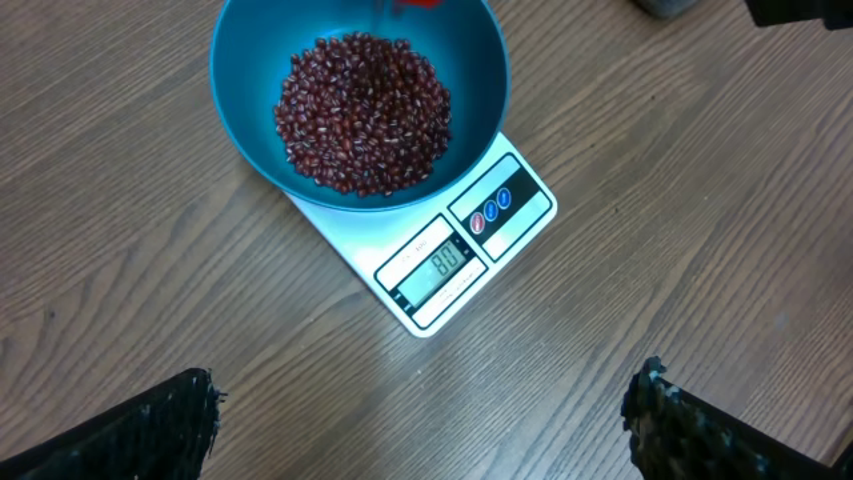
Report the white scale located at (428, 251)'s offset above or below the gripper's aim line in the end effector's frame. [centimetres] 7.3cm down
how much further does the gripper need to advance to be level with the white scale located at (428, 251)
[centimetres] Around 20.8cm
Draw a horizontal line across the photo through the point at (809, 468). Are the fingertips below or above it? Above
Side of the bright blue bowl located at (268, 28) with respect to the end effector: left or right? Left
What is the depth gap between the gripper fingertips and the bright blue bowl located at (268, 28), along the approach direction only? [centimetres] Around 23.0cm
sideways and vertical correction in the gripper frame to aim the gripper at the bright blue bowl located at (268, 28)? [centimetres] 10.0cm left / 7.3cm up
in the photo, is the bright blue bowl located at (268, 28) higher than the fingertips Yes
